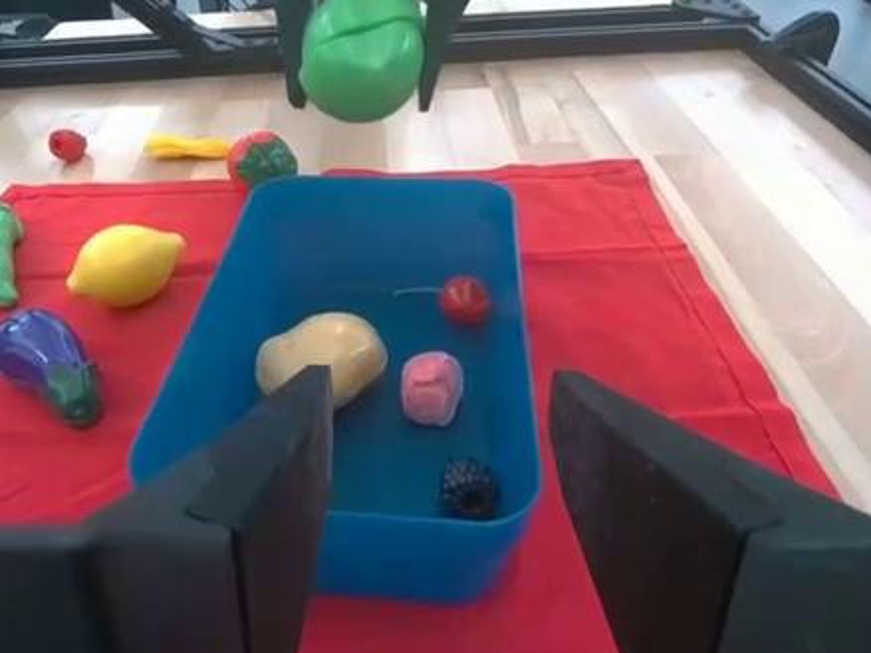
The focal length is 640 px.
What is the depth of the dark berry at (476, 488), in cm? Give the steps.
Actual size ≈ 2.1 cm
Opposite edges: (441, 488), (497, 488)
Apparent size = 497 - 441 = 56 px
Depth = focal length · actual size / apparent size = 640 · 2.1 / 56 = 24.0 cm
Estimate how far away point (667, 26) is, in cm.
59.4
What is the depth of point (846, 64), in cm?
259.0
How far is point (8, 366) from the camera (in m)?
0.298
